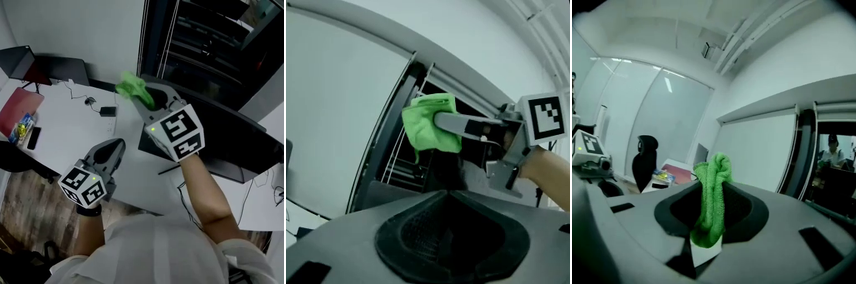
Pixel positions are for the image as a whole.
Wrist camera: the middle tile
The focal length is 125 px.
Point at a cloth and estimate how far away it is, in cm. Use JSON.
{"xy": [424, 125], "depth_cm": 19.0}
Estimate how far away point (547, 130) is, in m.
0.13
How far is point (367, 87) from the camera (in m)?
0.63
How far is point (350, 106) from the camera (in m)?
0.58
